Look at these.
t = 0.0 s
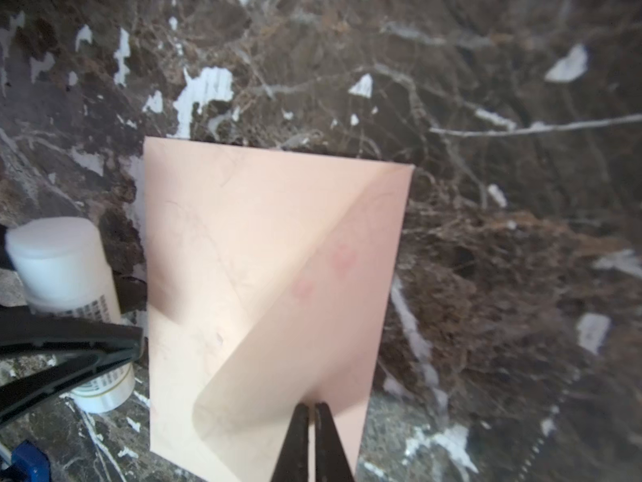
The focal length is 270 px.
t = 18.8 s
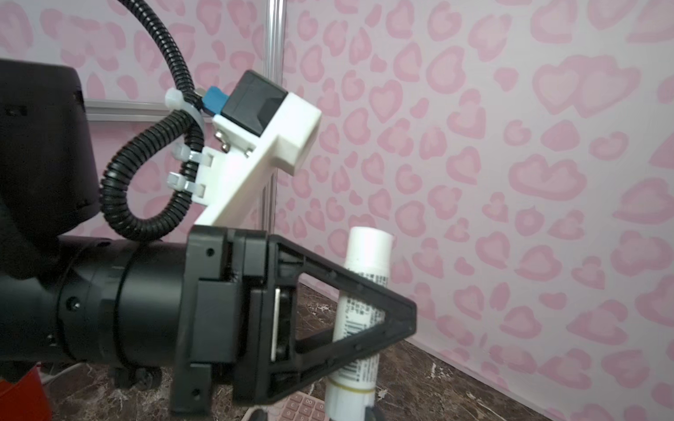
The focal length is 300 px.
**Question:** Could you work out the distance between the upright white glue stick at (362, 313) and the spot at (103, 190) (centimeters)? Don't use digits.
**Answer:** Thirteen centimetres.

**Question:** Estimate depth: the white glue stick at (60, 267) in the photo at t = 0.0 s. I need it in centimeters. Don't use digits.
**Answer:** Eight centimetres.

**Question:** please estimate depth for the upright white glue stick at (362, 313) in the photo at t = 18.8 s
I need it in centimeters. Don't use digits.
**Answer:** Fifteen centimetres.

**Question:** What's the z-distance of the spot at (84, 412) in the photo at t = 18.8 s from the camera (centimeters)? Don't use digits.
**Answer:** Forty centimetres.

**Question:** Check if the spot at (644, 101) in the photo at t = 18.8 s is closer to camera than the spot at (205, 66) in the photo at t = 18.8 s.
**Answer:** Yes.

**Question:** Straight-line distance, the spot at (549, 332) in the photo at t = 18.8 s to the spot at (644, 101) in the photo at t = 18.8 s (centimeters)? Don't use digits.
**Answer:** Thirty-five centimetres.

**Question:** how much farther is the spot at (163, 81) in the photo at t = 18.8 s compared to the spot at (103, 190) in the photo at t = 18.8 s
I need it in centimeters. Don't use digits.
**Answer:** Forty-four centimetres.

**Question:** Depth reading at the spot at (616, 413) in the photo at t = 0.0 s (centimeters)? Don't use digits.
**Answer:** Eight centimetres.

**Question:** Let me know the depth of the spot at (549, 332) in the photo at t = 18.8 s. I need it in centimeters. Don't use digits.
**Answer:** Fifty-four centimetres.

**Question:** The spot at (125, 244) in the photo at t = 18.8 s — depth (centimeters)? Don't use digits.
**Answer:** Thirteen centimetres.

